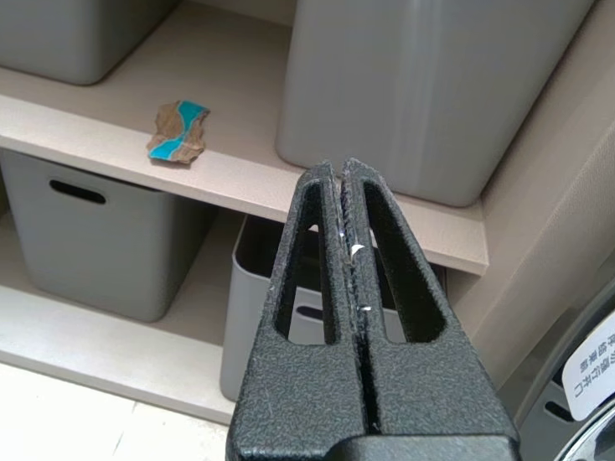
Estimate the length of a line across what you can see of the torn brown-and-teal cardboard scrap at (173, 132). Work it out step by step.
Actual size: about 5.4 cm
Edges: (155, 130), (203, 136)
Apparent size = sqrt((203 - 155)^2 + (136 - 130)^2) = 48 px
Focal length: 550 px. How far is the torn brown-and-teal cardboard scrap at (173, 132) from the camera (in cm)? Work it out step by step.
Distance = focal length * actual size / apparent size = 550 * 5.4 / 48 = 61.9 cm
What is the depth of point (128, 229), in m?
0.756
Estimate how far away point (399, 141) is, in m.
0.547
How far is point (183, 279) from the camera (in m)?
0.941
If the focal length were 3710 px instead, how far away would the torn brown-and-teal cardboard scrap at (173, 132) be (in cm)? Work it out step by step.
Distance = focal length * actual size / apparent size = 3710 * 5.4 / 48 = 417.4 cm
